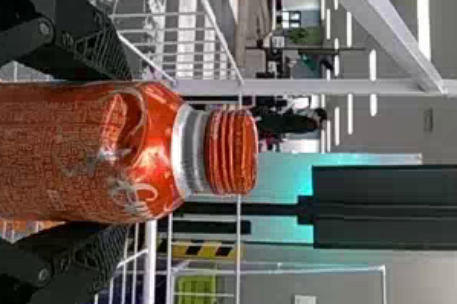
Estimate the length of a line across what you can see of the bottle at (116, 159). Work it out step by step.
Physical size ≈ 5.7 cm
Opposite edges: (116, 83), (116, 222)
Apparent size = 222 - 83 = 139 px
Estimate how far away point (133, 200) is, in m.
0.13
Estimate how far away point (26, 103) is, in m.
0.13
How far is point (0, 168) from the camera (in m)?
0.13
